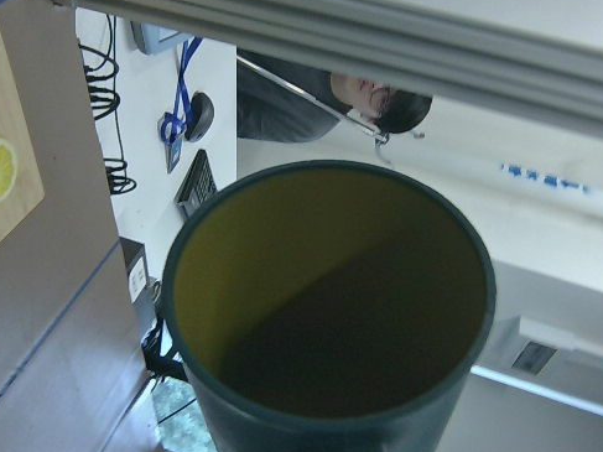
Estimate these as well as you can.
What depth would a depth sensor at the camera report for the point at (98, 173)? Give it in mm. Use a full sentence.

The estimated depth of the point at (98, 173) from the camera is 726 mm.

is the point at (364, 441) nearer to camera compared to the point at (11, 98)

Yes

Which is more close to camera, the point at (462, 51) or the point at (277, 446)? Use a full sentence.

From the camera's viewpoint, the closer of the point at (462, 51) and the point at (277, 446) is the point at (277, 446).

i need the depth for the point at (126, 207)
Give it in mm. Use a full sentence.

The point at (126, 207) has a depth from the camera of 1057 mm.

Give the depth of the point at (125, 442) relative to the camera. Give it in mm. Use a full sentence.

The distance from the camera to the point at (125, 442) is 1128 mm.

